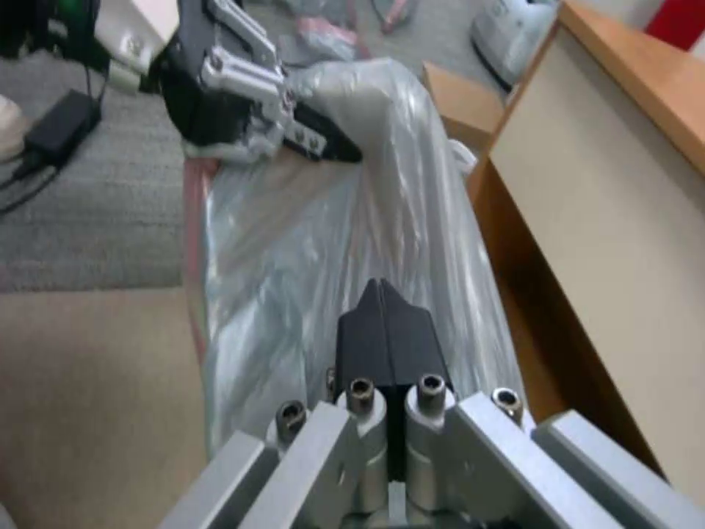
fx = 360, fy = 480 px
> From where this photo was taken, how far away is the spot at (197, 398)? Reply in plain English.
That's 49.9 cm.
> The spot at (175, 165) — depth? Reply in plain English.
68.0 cm from the camera.
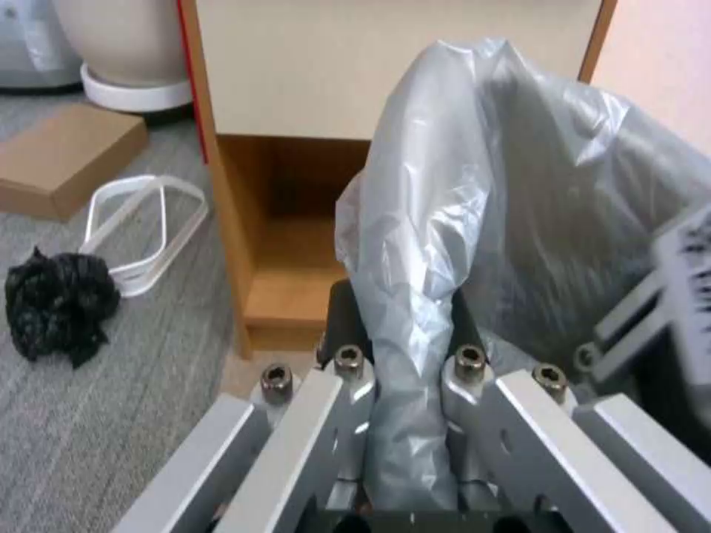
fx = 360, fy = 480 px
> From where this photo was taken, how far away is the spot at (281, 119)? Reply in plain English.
That's 36.6 cm.
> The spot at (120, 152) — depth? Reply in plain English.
85.4 cm from the camera.
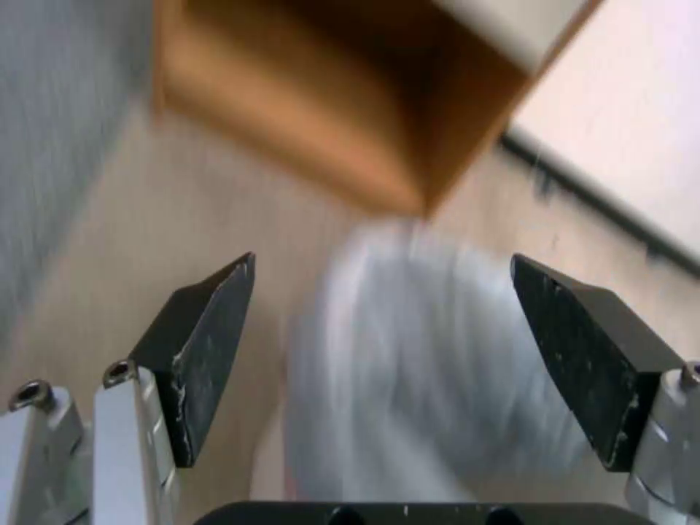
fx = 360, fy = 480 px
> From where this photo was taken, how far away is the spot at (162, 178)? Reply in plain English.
That's 42.6 cm.
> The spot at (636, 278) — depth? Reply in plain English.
92.1 cm from the camera.
